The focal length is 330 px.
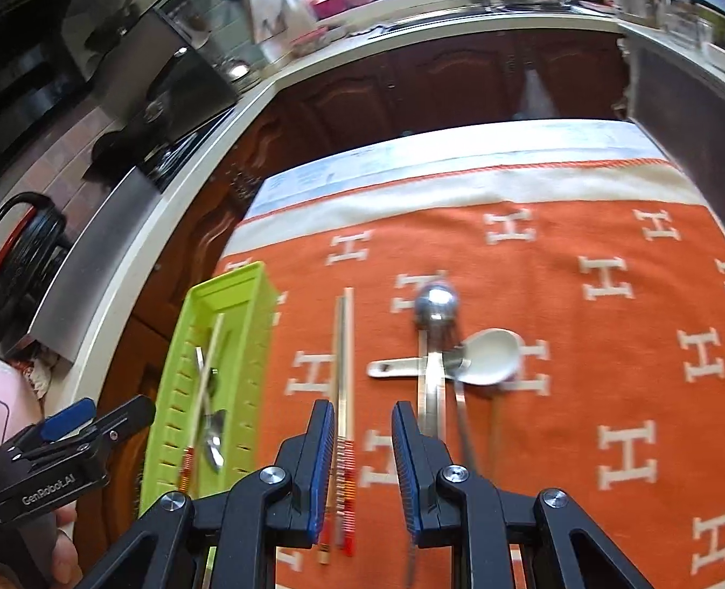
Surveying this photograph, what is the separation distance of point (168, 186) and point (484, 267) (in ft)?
2.01

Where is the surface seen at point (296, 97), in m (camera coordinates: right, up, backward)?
(-0.205, 0.634, -0.902)

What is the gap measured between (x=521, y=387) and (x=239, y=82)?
47.18 inches

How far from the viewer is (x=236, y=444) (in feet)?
0.78

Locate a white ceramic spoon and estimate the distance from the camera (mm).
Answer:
(486, 360), 223 mm

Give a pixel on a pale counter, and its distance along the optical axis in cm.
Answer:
(184, 188), 52.3 cm

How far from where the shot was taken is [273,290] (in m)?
0.36

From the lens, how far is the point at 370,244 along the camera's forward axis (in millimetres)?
361

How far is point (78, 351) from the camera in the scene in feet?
1.12

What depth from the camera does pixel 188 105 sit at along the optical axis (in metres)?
0.79

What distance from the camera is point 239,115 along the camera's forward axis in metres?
0.69

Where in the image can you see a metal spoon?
[215, 437]

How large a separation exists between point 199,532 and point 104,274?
1.709 feet

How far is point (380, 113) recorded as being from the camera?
0.93 meters

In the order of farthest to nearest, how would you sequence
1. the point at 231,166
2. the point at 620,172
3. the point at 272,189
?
the point at 231,166 > the point at 272,189 > the point at 620,172

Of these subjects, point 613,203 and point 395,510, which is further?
point 613,203

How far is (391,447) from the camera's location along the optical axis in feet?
0.74

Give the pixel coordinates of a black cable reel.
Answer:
[18,263]

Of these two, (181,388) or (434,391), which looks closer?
(434,391)

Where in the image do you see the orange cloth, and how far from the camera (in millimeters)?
(615, 338), 202 millimeters

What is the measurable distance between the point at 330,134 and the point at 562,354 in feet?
3.34

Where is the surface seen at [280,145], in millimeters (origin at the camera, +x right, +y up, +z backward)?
(-238, 446, -884)

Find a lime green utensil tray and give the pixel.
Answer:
[234, 290]
